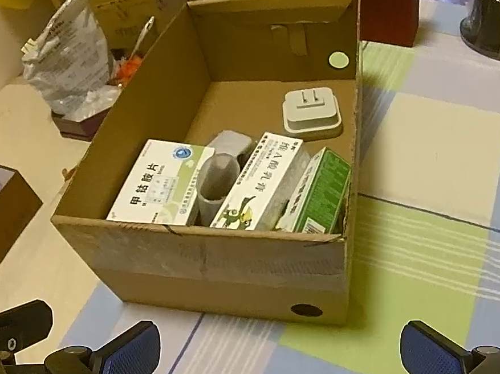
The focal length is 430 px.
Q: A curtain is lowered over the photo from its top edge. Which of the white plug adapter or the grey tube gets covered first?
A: the white plug adapter
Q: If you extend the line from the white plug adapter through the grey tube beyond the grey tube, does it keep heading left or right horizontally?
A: left
